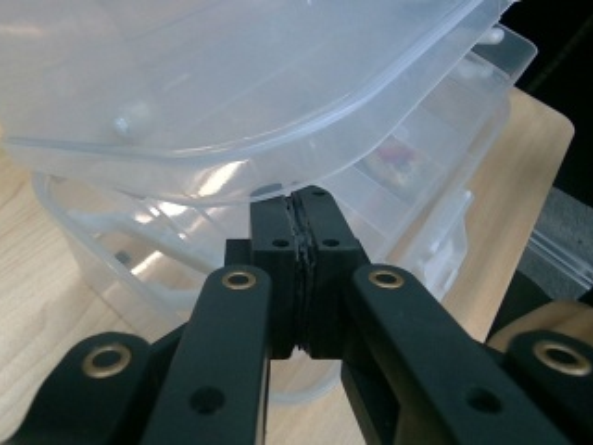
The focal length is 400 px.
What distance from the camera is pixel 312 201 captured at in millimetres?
111

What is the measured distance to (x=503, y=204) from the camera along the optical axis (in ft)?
1.386

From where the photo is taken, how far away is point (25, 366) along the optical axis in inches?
9.13

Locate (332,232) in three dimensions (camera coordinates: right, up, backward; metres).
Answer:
(0.008, -0.002, -0.092)

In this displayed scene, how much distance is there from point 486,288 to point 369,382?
0.321 meters

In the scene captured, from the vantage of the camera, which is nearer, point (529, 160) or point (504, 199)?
point (504, 199)

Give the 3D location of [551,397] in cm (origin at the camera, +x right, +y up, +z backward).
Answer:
(3.3, -2.3, -5.6)

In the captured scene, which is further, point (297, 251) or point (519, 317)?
point (519, 317)

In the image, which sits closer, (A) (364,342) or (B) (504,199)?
(A) (364,342)

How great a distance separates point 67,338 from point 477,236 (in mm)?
351

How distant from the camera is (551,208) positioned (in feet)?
4.731

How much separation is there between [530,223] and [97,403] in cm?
45.0

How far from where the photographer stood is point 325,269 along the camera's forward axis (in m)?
0.085

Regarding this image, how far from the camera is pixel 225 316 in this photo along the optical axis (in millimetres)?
66

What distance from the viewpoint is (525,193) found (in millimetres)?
442

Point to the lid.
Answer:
(236, 84)

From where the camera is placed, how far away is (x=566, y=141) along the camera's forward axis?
51.6 centimetres

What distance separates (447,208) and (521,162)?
0.270 meters
